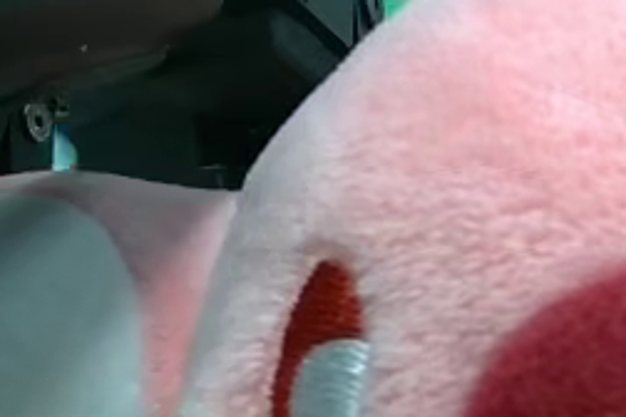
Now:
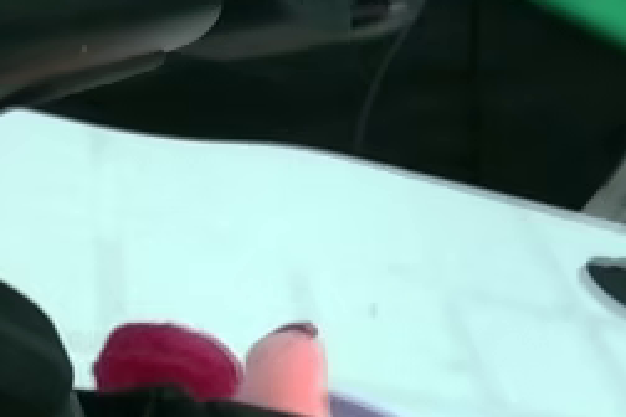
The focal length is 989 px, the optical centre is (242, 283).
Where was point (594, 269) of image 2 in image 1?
out of view
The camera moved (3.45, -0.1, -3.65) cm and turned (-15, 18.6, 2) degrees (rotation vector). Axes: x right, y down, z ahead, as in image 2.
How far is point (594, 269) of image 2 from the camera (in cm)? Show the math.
Same point in image 1: out of view, so can't triangulate
Depth by eye ~ 60.6 cm
